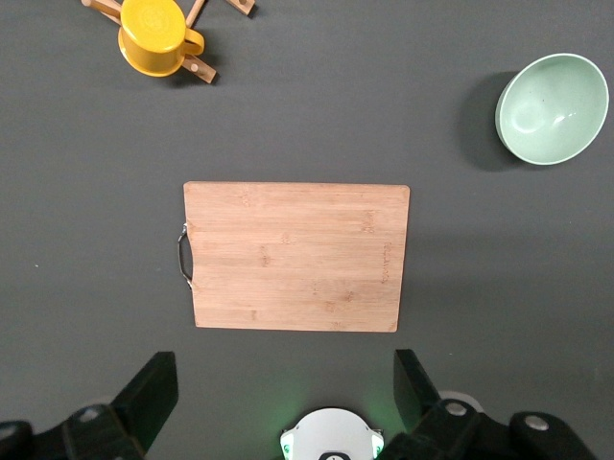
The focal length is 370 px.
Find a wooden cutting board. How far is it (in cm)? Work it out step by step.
Position in the image: (291, 256)
Edge pixels: (192, 254), (403, 258)
Size in pixels = √((403 - 192)² + (258 - 254)²) = 211 px
Actual size ≈ 32.4 cm
Depth = focal length · actual size / size in pixels = 370 · 32.4 / 211 = 56.8 cm
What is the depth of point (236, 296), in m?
0.592
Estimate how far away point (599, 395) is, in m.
0.645
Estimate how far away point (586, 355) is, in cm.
62.4
